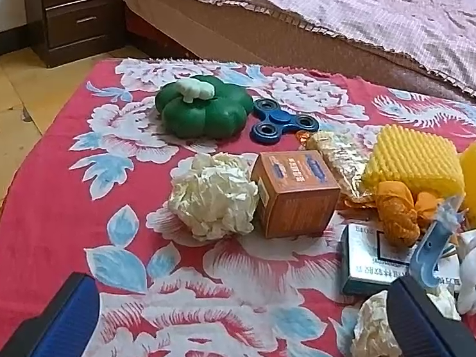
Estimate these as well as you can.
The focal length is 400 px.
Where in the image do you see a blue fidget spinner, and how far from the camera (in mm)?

(281, 126), 386 mm

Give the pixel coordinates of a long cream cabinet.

There isn't a long cream cabinet in this view.

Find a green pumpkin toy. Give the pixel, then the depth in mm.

(203, 108), 357 mm

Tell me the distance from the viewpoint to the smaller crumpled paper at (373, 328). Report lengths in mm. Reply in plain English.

About 202 mm from the camera.

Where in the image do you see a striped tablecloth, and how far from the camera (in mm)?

I can't see the striped tablecloth here.

